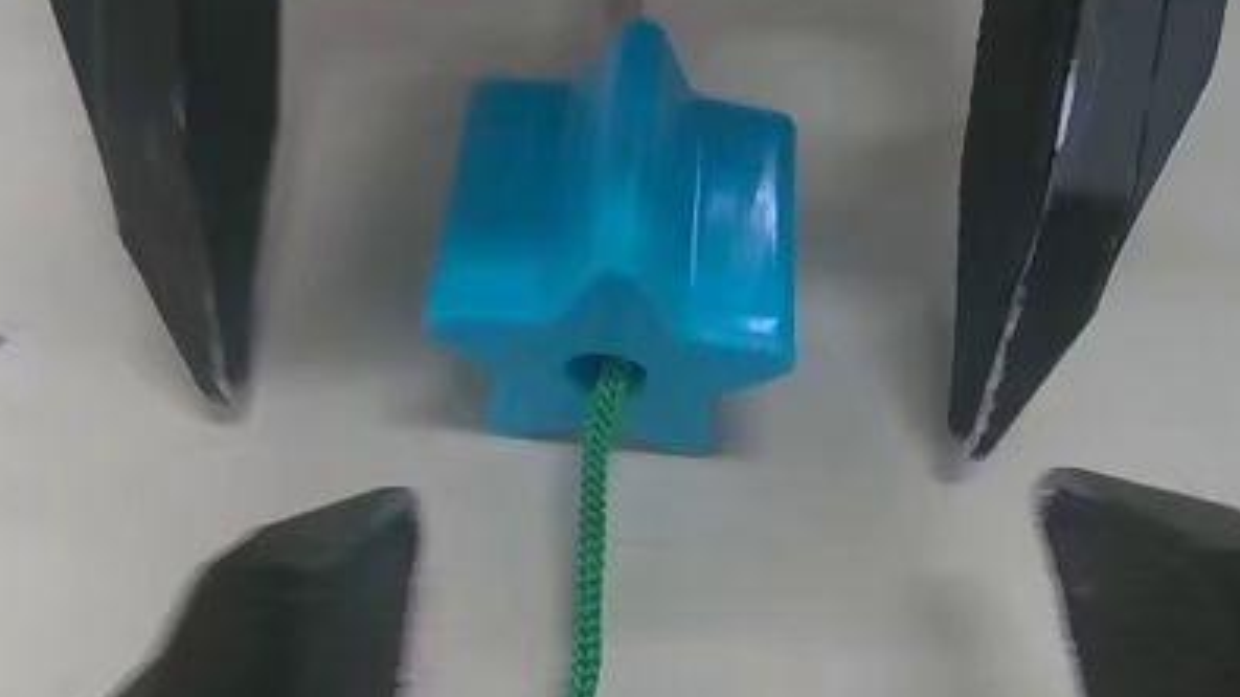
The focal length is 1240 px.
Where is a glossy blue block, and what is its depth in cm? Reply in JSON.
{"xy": [626, 205], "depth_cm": 11.1}
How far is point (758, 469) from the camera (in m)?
0.13
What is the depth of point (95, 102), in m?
0.11
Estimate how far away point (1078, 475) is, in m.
0.10
